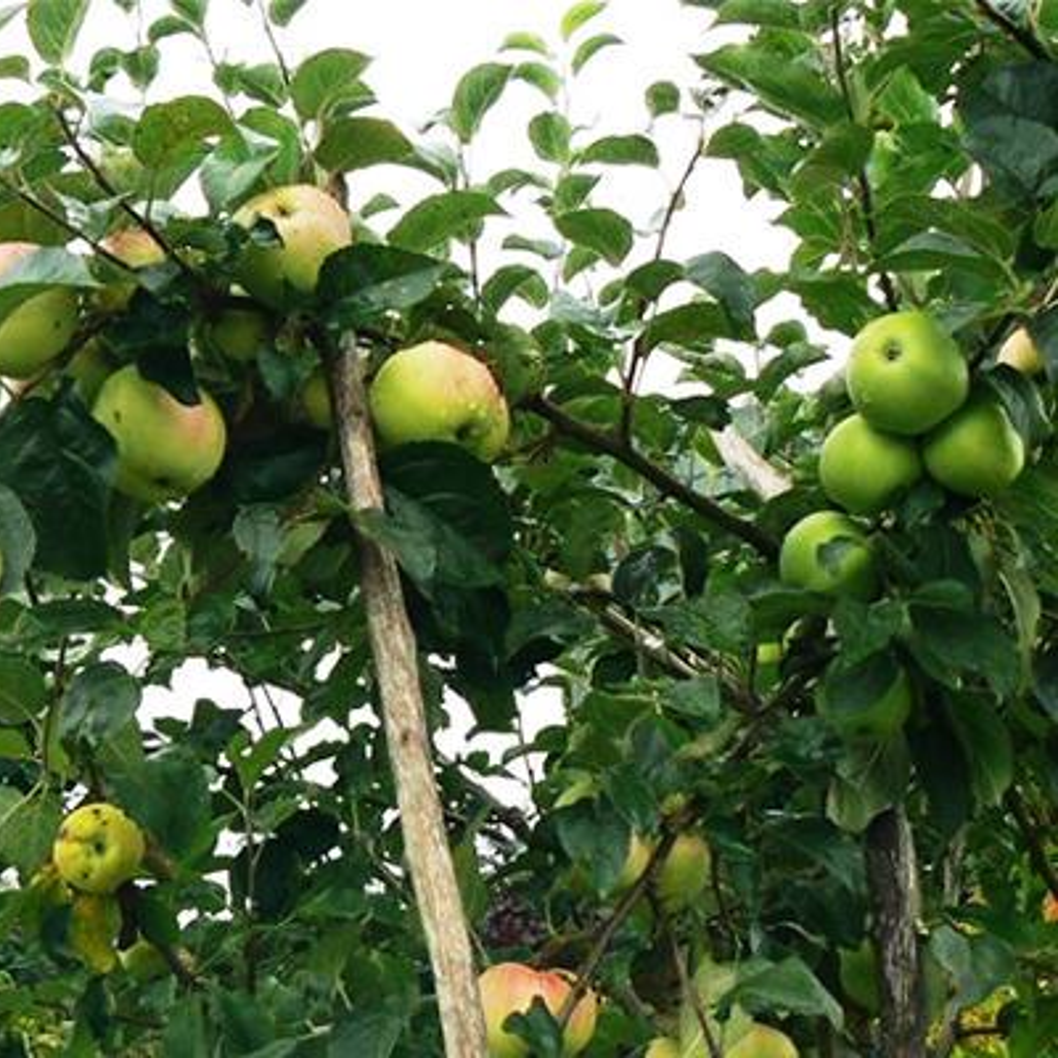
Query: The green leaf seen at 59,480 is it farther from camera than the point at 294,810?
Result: No.
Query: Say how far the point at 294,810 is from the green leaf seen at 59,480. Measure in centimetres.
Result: ~56.1 cm.
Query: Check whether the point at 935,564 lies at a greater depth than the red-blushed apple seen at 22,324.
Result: Yes.
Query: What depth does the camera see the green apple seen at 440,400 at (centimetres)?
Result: ~161.9 cm.
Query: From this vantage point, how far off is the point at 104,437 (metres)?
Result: ~1.513 m.
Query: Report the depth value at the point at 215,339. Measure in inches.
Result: ~62.9 in.
